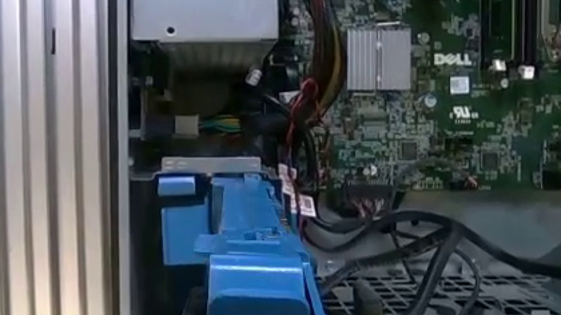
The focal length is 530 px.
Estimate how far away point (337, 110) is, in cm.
36.8
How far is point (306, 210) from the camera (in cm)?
32.4
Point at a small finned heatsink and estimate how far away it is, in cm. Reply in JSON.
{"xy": [378, 59], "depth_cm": 36.1}
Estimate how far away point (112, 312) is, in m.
0.40
